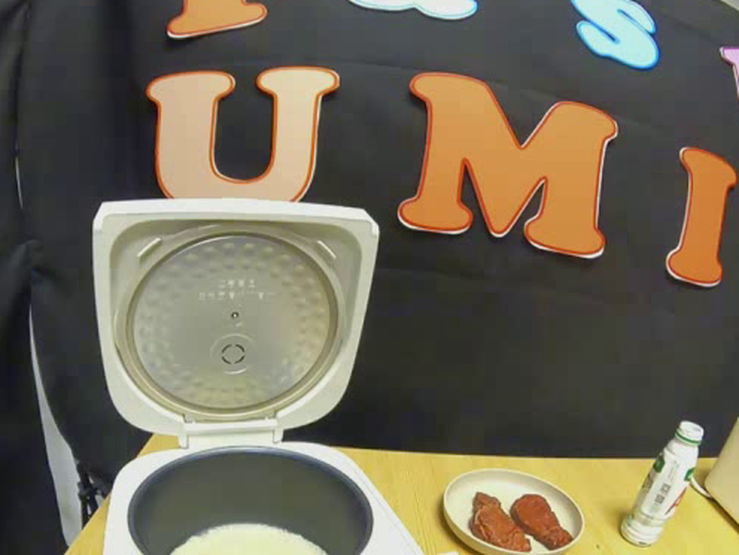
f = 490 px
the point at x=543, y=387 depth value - 81.9 centimeters
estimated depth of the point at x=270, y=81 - 73.9 centimeters
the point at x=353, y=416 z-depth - 82.7 centimeters
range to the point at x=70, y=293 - 81.4 centimeters
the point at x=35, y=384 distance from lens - 79.7 centimeters
